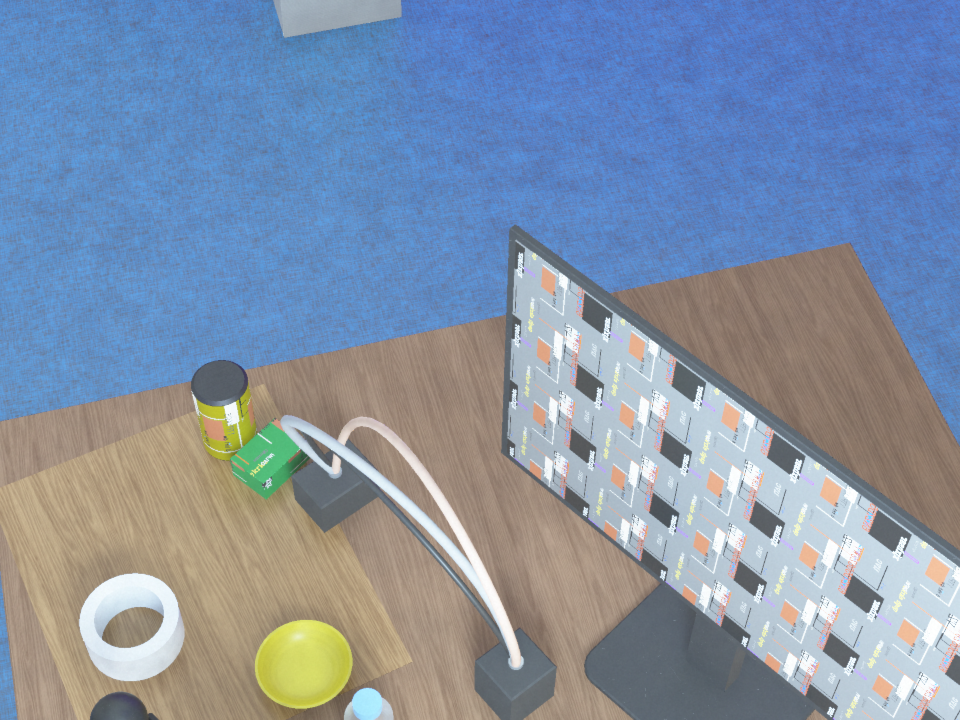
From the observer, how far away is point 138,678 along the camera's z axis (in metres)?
1.804

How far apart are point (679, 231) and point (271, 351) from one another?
849 millimetres

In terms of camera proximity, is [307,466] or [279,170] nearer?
[307,466]

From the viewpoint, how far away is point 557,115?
11.435 feet

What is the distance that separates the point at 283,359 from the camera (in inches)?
121.82

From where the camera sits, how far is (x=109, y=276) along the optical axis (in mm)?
3210

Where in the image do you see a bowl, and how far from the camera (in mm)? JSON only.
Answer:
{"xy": [303, 664], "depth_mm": 1817}

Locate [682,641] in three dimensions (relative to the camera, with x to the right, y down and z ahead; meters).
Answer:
(0.225, 0.313, 1.833)

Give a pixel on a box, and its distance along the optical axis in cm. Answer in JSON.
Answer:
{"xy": [268, 460], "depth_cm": 193.8}

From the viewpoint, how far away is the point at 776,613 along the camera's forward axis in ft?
5.205

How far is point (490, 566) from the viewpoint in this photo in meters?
1.899

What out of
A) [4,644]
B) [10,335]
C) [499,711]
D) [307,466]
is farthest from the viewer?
[10,335]

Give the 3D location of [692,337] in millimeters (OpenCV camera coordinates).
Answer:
(271, -29, 2100)

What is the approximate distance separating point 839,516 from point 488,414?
0.690m

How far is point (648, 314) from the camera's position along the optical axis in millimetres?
2122

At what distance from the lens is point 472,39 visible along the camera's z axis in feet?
11.886

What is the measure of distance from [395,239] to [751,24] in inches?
39.38

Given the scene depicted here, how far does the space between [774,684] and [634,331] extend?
538 millimetres

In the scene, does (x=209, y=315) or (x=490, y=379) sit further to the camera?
(x=209, y=315)
